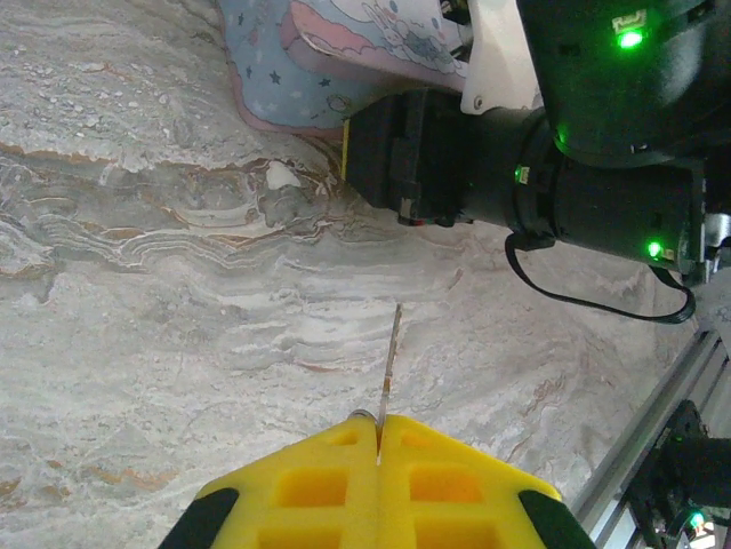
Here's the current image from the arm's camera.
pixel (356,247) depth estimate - 28.4 cm
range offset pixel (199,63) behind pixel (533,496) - 18.9 cm
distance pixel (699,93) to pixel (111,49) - 25.0 cm
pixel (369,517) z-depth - 5.8 cm
